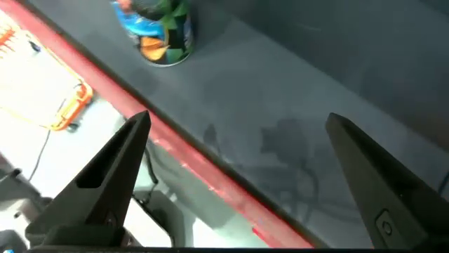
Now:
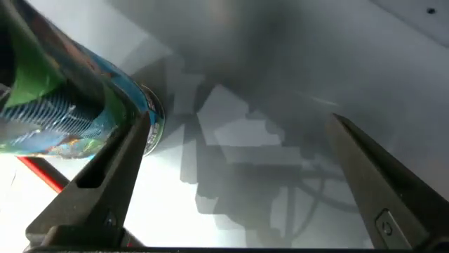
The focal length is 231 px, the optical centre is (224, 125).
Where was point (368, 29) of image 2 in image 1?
out of view
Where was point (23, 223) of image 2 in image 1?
[81, 117]
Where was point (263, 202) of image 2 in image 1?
[265, 107]
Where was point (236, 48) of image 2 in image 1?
[245, 0]
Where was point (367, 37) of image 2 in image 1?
out of view
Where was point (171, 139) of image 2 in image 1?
[195, 60]
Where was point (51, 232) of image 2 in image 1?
on the gripper
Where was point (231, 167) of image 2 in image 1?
[240, 81]
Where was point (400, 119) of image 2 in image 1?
[375, 51]
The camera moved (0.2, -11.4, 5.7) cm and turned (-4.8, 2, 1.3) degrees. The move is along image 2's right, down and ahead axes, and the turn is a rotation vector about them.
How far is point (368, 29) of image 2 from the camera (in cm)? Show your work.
Match in image 1: out of view, so can't triangulate
Depth: about 23.8 cm
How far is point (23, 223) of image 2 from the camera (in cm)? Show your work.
Match in image 1: (81, 117)
Lens distortion: small
Without the rotation = (81, 117) rotated by (4.8, -2, -1.3) degrees = (68, 101)
Parallax in y = 101 - 223 = -122 px
Pixels from centre = 101 - 125 = -24 px
Depth = (focal length * move down - pixels from centre * move ahead) / parallax = (231 * (-11.4) - (-24) * 5.7) / (-122) = (-2633.4 - (-136.8)) / (-122) = -2496.6 / (-122) = 20.5 cm
